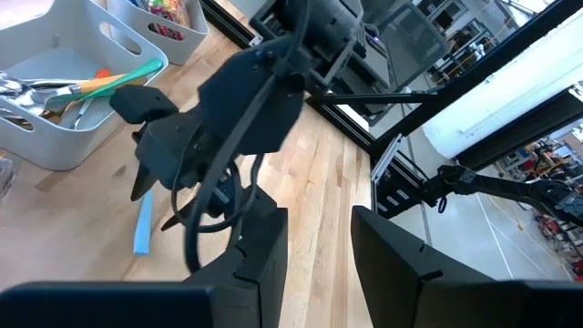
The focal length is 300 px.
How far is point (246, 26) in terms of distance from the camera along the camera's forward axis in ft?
2.57

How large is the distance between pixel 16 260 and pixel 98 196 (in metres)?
0.09

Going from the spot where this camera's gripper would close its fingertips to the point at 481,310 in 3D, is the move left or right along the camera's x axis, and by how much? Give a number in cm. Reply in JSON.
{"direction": "right", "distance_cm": 1.7}

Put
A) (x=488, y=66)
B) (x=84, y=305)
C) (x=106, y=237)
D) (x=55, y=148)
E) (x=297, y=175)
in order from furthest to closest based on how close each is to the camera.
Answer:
(x=488, y=66)
(x=297, y=175)
(x=106, y=237)
(x=55, y=148)
(x=84, y=305)

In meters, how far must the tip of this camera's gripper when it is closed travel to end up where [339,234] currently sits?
0.47

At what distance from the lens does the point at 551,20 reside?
579mm

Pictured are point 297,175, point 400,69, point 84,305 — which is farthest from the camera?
point 400,69

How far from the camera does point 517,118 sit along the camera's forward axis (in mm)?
4021

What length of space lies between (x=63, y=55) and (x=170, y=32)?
0.15m

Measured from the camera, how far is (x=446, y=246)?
2.80m

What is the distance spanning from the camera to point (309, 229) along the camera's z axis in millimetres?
514

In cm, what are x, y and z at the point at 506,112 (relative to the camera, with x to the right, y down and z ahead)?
(291.1, -74.1, 399.6)

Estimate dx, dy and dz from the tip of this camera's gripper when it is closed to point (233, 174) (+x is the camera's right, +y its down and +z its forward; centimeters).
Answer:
(-6.6, -1.2, 16.6)

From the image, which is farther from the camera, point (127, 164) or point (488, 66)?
point (488, 66)

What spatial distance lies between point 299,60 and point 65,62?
371mm

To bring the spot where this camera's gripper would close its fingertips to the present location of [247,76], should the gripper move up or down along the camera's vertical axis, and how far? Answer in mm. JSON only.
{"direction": "up", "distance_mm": 76}

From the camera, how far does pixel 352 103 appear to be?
2.554 ft

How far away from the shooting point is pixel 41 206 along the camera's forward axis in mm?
285

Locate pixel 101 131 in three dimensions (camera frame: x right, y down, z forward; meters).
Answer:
(-0.203, -0.037, 0.309)

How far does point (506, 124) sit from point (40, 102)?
5015mm

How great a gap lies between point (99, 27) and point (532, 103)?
4875 mm

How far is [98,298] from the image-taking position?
1.40 inches

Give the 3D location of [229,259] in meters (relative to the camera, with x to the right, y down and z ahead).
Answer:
(-0.015, 0.021, 0.067)

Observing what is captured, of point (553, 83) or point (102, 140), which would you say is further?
point (553, 83)

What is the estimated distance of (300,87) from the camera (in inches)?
7.53

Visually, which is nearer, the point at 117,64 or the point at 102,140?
the point at 102,140

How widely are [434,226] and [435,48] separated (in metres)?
1.70
